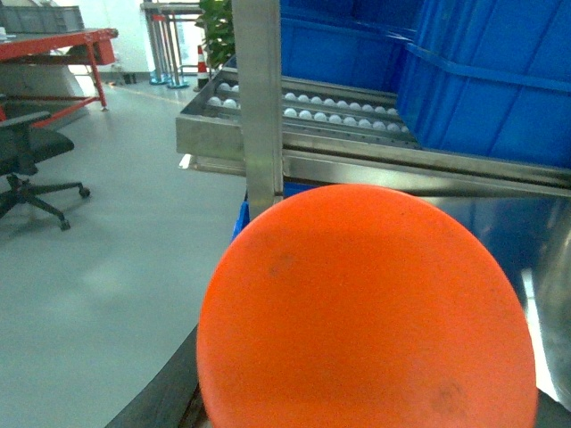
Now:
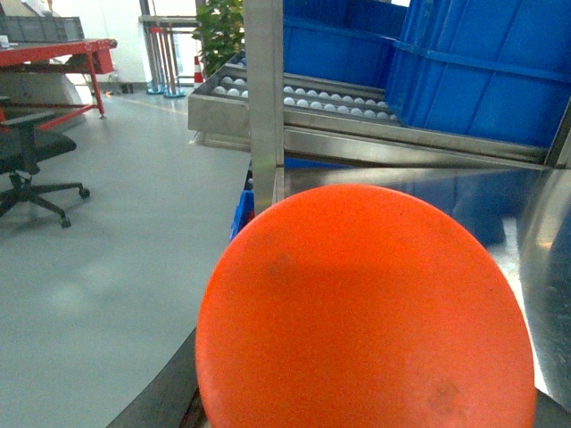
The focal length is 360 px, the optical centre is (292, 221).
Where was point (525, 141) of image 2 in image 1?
[554, 163]
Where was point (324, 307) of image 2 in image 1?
moved
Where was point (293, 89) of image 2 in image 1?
[296, 96]
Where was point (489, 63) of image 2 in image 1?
[517, 77]
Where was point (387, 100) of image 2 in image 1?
[399, 108]
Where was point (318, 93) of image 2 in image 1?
[322, 99]
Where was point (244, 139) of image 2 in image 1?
[239, 163]
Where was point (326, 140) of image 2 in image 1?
[330, 166]
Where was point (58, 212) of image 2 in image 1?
[57, 214]
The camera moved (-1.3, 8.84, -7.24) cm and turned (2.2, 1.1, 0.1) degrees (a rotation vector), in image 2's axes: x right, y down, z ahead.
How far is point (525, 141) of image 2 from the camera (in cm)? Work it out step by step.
Same point in image 1: (554, 163)
Lens distortion: small
With the camera's turn undone = (554, 163) rotated by (-2.2, -1.1, -0.1) degrees = (542, 177)
Disparity in y = 177 - 141 = 36 px
Pixels from centre = 177 - 221 = -44 px
Depth = (focal length × move down - pixels from centre × move ahead) / disparity = (360 × 8.84 - (-44) × (-7.24)) / 36 = (3182.4 - 318.56) / 36 = 2863.84 / 36 = 79.6 cm
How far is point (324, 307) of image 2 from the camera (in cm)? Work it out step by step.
Same point in image 1: it moved, so can't triangulate
Estimated depth ≈ 6.6 cm
